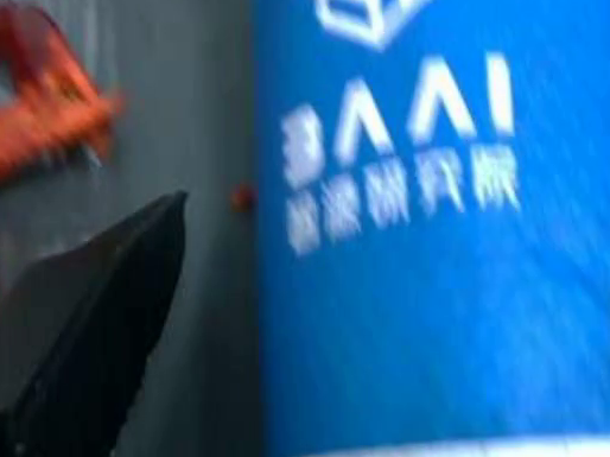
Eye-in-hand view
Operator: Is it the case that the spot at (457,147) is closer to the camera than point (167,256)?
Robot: Yep
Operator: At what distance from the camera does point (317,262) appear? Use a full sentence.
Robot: From the viewpoint of this photo, point (317,262) is 83 mm away.
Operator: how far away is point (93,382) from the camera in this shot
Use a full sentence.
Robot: The camera sees point (93,382) at a depth of 92 mm.
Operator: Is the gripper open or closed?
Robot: Can't tell from this view
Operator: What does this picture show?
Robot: A blurry close-up of a bright blue surface with white lettering and a logo, next to a dark pointed object and something orange-red on a dark grey surface.
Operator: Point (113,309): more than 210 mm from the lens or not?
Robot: Nope
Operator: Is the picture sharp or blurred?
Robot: The picture is blurred.
